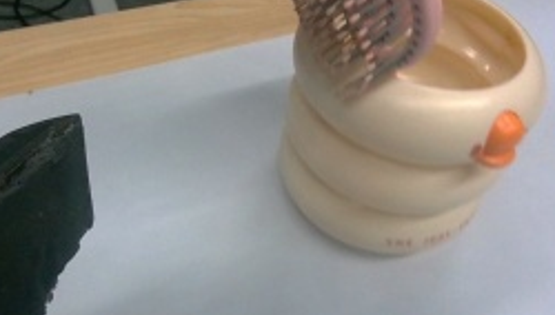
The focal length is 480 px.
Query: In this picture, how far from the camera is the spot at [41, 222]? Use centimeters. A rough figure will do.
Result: 7 cm.
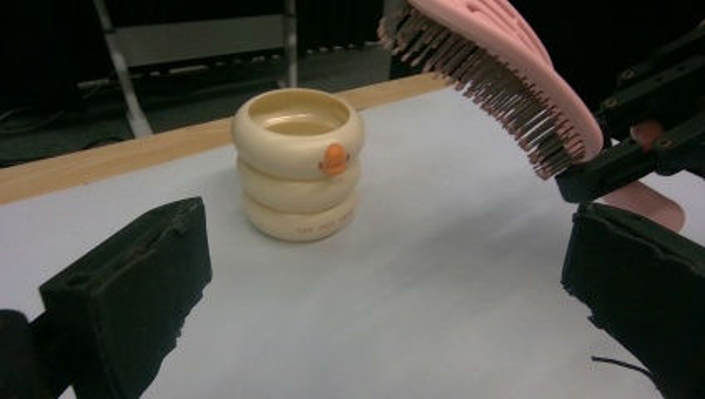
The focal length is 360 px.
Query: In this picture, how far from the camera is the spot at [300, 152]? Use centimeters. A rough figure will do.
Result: 25 cm.
